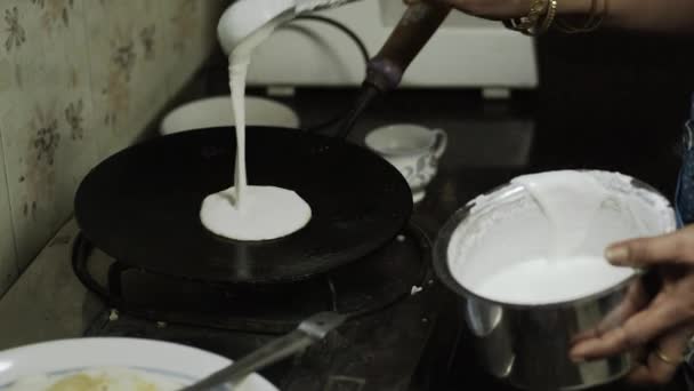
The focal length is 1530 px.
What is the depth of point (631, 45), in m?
1.59
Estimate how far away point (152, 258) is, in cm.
118.6
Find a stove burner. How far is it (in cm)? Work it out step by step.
Position in the image: (261, 300)
Edge pixels: (90, 289), (422, 282)
Span in the image = √((422 - 90)² + (289 - 282)²) = 332 px
Actual span ≈ 27.4 cm
Distance = focal length · actual span / span in the image = 1530 · 27.4 / 332 = 126.3 cm
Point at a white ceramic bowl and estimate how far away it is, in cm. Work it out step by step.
Position in the image: (226, 114)
Edge pixels: (162, 120), (295, 112)
Span in the image = √((295 - 162)² + (120 - 112)²) = 133 px
Actual span ≈ 13.4 cm
Distance = focal length · actual span / span in the image = 1530 · 13.4 / 133 = 154.2 cm
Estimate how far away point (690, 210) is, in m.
1.27
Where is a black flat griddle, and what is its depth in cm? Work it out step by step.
Position in the image: (203, 166)
Edge pixels: (75, 207), (411, 200)
Span in the image = √((411 - 75)² + (207 - 200)²) = 336 px
Actual span ≈ 27.9 cm
Distance = focal length · actual span / span in the image = 1530 · 27.9 / 336 = 127.0 cm
